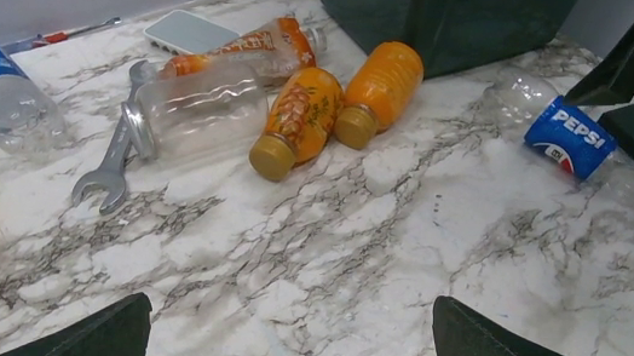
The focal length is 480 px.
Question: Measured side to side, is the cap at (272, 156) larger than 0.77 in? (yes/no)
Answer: Yes

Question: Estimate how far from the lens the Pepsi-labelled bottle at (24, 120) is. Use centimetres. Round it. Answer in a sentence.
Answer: The z-distance from the camera to the Pepsi-labelled bottle at (24, 120) is 41 cm.

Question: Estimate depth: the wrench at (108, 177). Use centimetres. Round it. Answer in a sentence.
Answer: The wrench at (108, 177) has a depth from the camera of 44 cm.

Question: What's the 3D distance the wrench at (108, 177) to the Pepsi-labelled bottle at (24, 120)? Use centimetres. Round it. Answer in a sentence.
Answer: The segment joining the wrench at (108, 177) and the Pepsi-labelled bottle at (24, 120) has a length of 8 cm.

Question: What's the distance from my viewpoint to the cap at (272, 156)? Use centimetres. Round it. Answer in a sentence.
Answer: The cap at (272, 156) appears at a camera distance of 43 cm.

